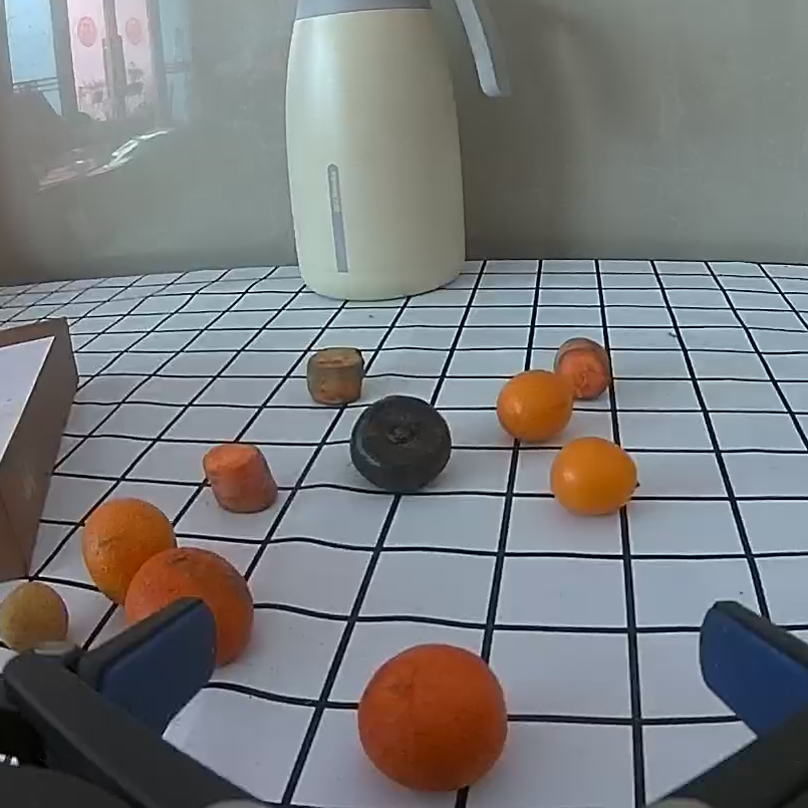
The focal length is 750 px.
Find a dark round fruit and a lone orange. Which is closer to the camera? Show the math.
Dark round fruit: at (401, 444), depth ≈ 31.3 cm
Lone orange: at (432, 718), depth ≈ 17.2 cm
Comparison: 17.2 < 31.3
Closer: lone orange
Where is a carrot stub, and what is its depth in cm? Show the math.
Pixel: (241, 477)
Edges: (225, 444), (253, 513)
Span in pixels = sqrt((253 - 225)^2 + (513 - 444)^2) = 74 px
True span ≈ 3.1 cm
Depth = focal length * true span / span in pixels = 750 * 3.1 / 74 = 31.4 cm
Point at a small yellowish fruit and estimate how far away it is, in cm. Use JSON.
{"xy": [30, 617], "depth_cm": 22.0}
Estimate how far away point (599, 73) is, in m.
0.57
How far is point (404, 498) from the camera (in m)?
0.32
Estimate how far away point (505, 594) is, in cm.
25.7
